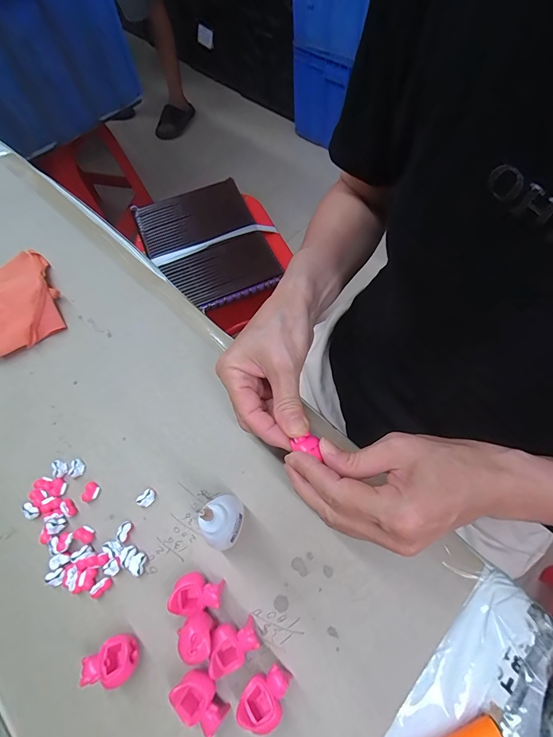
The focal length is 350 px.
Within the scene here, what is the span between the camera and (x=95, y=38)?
85.7 centimetres

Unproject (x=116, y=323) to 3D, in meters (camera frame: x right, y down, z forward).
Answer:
(-0.160, -0.045, 0.348)

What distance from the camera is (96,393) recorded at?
314mm

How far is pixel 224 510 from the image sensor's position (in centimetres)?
21.5

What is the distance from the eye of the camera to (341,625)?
23.4cm

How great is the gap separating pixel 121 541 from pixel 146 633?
0.206ft

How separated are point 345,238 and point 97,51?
3.314 feet

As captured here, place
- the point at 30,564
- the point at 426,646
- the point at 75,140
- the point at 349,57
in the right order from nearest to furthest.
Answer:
the point at 426,646, the point at 30,564, the point at 75,140, the point at 349,57

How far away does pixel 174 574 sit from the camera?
9.90 inches

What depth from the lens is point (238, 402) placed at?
0.809 feet

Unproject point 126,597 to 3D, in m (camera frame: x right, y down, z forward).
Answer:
(-0.106, 0.163, 0.246)

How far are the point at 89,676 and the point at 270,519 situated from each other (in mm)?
142

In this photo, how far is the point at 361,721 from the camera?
21.0cm

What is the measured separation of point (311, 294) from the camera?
0.891ft

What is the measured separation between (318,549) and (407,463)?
0.102 metres

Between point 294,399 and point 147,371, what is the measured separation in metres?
0.156

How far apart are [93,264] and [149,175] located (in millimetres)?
1374

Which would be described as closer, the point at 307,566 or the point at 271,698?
the point at 271,698

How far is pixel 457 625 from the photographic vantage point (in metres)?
0.230

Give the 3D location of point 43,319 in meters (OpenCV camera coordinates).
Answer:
(-0.229, -0.048, 0.341)

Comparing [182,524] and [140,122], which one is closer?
[182,524]

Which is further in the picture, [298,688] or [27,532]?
[27,532]

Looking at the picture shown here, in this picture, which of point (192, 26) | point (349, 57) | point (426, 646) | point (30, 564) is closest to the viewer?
point (426, 646)
